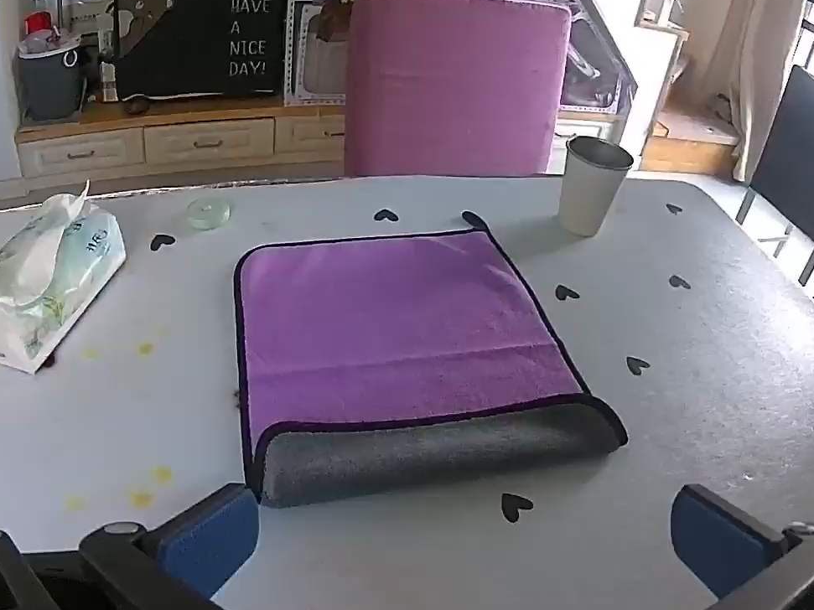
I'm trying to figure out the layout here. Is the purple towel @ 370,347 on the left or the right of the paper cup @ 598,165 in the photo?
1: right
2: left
2
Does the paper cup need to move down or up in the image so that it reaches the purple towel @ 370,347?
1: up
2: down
2
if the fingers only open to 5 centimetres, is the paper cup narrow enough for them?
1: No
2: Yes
1
